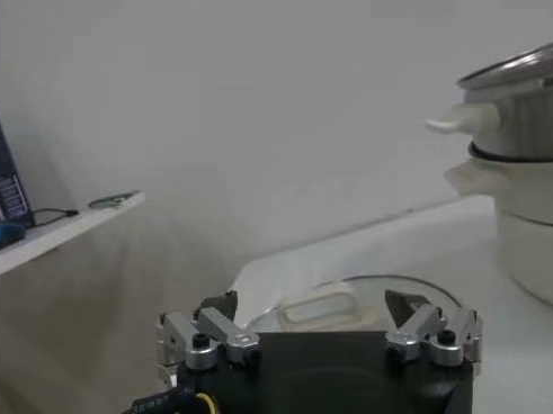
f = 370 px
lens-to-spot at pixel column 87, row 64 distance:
29 inches
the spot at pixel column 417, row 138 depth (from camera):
26 inches
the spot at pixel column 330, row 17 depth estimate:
25 inches
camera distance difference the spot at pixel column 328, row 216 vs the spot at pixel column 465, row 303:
13 inches
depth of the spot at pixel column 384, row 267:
20 inches
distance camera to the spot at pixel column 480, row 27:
23 inches
